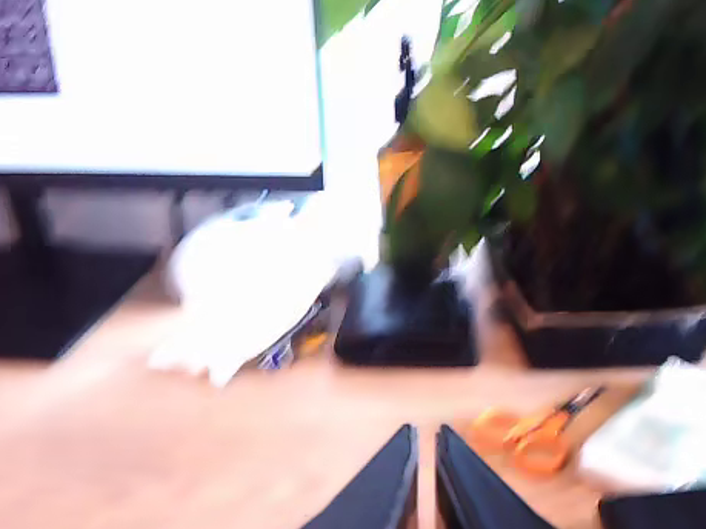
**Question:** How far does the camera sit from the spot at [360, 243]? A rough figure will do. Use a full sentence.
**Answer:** The spot at [360, 243] lies at roughly 57 cm from the camera.

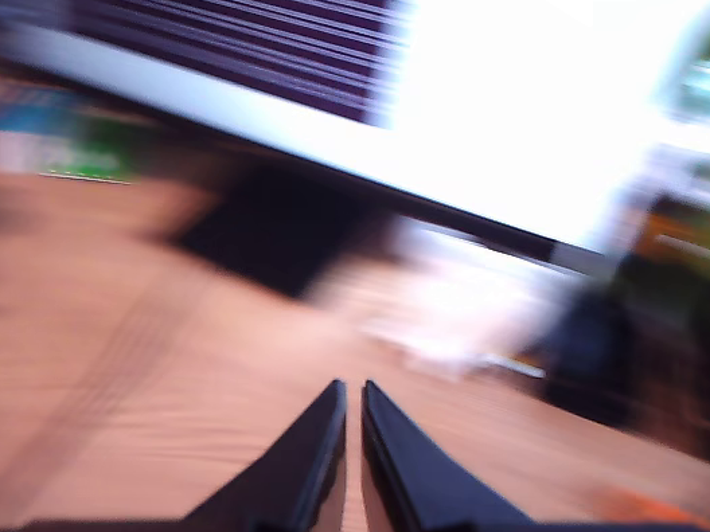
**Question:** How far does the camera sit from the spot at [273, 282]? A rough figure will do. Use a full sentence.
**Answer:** The spot at [273, 282] lies at roughly 55 cm from the camera.

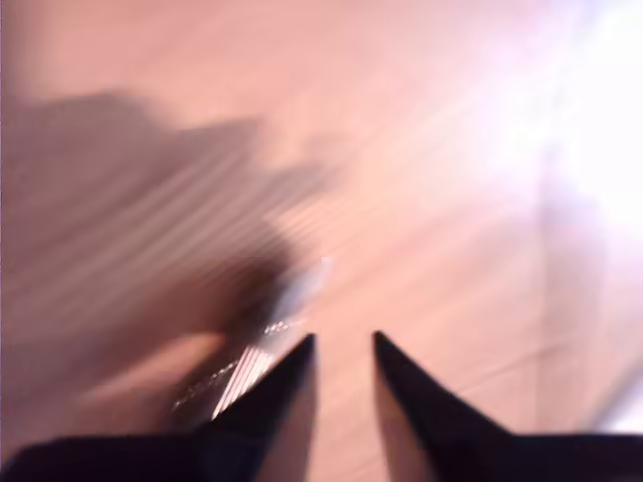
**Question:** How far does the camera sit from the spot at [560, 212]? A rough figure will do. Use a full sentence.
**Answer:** The spot at [560, 212] lies at roughly 24 cm from the camera.

